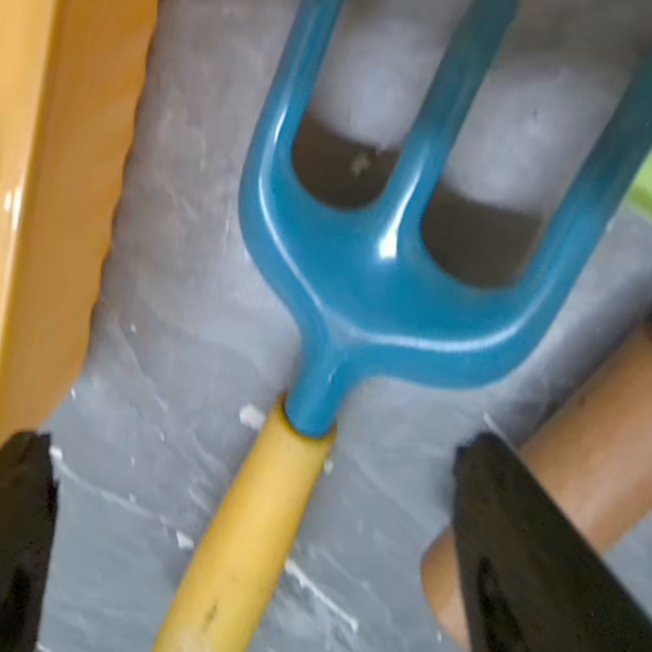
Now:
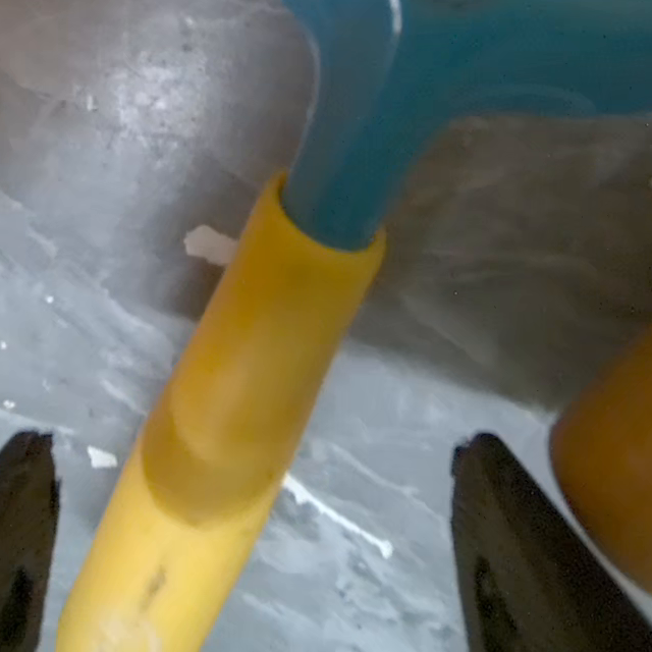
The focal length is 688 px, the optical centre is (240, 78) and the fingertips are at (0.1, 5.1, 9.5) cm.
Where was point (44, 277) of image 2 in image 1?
[160, 423]
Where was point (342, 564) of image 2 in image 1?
[328, 633]
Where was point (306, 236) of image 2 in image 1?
[291, 430]
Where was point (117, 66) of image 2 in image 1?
[208, 315]
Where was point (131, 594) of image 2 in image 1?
[197, 621]
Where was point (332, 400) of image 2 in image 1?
[317, 520]
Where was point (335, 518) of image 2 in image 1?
[323, 599]
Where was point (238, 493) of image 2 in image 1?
[259, 564]
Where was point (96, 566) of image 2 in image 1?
[177, 607]
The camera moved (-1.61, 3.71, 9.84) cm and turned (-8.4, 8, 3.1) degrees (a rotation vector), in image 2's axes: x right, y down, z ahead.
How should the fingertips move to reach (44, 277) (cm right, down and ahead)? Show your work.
In image 1: (160, 423)
Lens distortion: small, but non-square pixels can throw off triangulation
Estimated depth ~ 12.2 cm
Right of the camera ~ -3.5 cm
Down from the camera ~ 3.3 cm
From the fingertips = (right, down, depth) - fingertips = (-3.5, 3.3, 12.2) - (0.1, 5.1, 9.5) = (-3.6, -1.8, 2.7) cm
Between the fingers? no
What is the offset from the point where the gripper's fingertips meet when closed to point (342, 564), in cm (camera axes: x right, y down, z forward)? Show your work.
In image 1: (328, 633)
Lens distortion: small
With the camera's turn undone = (328, 633) rotated by (8.4, -8, -3.1) degrees = (252, 476)
Shift in x = 252 - 342 = -90 px
Pixels from centre = 252 - 240 = 12 px
Depth = (focal length * move right - pixels from centre * move ahead) / shift = (688 * (-1.61) - 12 * 9.84) / (-90) = (-1107.68 - 118.08) / (-90) = -1225.76 / (-90) = 13.6 cm
Right of the camera ~ 2.0 cm
Down from the camera ~ 8.9 cm
From the fingertips = (right, down, depth) - fingertips = (2.0, 8.9, 13.6) - (0.1, 5.1, 9.5) = (1.9, 3.8, 4.1) cm
Between the fingers? no
